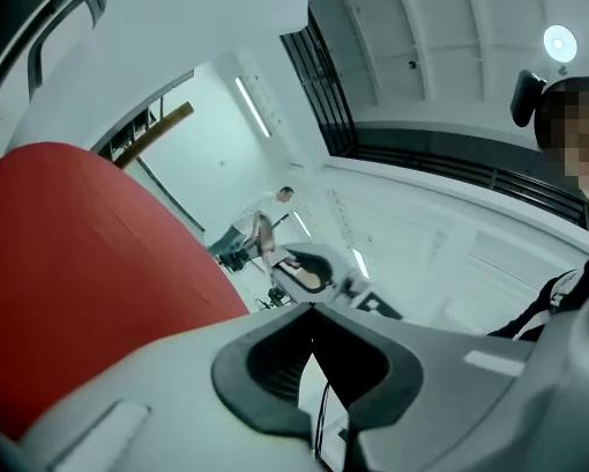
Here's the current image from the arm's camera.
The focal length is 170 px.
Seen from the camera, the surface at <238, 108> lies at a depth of 2.70 m.
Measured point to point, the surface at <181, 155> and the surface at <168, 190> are 0.68 m apart.
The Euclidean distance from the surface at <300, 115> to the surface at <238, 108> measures 1.27 m.
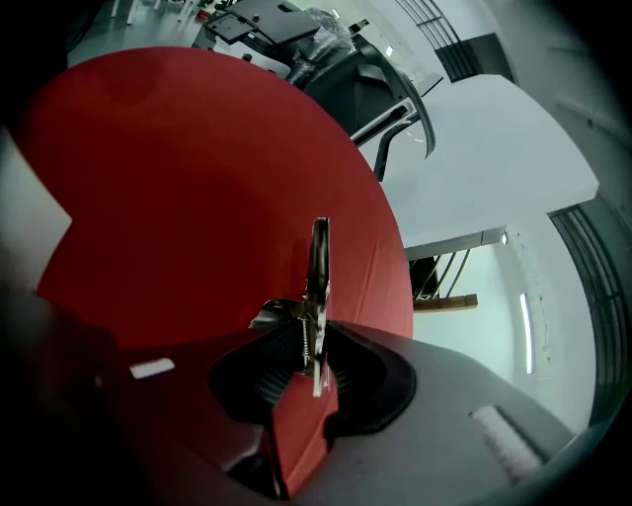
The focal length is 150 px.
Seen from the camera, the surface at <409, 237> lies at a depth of 0.77 m.
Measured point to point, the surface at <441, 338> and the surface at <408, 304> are 2.70 m apart.
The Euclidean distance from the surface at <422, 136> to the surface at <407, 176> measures 0.25 m.
